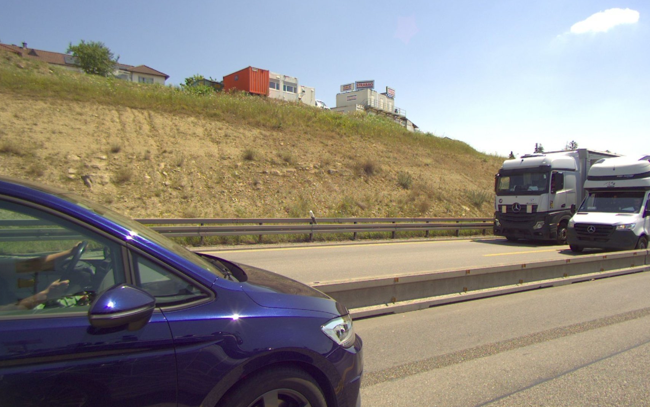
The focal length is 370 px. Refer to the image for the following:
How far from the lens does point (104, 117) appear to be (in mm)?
19759

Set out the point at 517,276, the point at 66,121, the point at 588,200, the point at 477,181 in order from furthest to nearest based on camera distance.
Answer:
the point at 477,181 > the point at 66,121 > the point at 588,200 > the point at 517,276

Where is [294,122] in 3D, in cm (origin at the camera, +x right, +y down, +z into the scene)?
(-225, -575, 2761)

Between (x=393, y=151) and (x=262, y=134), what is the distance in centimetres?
1066

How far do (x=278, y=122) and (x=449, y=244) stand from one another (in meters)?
16.2

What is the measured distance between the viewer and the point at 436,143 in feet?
113

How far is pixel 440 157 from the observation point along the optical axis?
32.2 metres

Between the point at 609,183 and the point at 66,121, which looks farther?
the point at 66,121

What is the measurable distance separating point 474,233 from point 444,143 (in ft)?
60.9

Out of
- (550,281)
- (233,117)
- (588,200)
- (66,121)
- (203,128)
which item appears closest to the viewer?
(550,281)

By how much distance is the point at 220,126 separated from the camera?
23409 millimetres

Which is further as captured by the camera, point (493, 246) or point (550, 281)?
point (493, 246)

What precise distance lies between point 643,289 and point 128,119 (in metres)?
22.3

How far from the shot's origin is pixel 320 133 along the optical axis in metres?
27.4

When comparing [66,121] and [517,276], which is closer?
[517,276]

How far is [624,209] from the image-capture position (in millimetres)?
12456

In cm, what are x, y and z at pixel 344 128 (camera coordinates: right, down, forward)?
(153, -573, 2969)

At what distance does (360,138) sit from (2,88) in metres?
21.9

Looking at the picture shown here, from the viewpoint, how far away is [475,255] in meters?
11.0

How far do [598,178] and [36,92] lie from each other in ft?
85.7

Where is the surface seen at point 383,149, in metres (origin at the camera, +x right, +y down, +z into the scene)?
(4.52, -4.03, 28.98)

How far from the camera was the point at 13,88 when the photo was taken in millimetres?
19072

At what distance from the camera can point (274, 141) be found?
79.4ft
